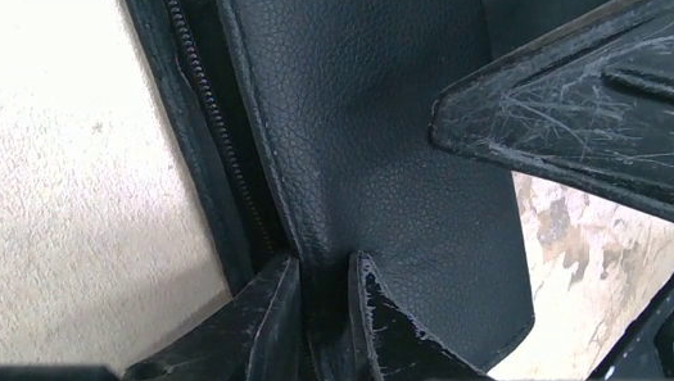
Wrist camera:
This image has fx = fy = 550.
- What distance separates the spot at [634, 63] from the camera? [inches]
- It's about 4.0 in away.
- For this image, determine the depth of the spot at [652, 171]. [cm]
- 11.0 cm or so.
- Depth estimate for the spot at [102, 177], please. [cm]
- Approximately 13.6 cm.
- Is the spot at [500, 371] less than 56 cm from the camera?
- Yes.
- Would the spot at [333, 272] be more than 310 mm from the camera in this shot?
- No.
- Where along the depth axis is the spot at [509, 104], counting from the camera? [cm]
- 10.8 cm or so.
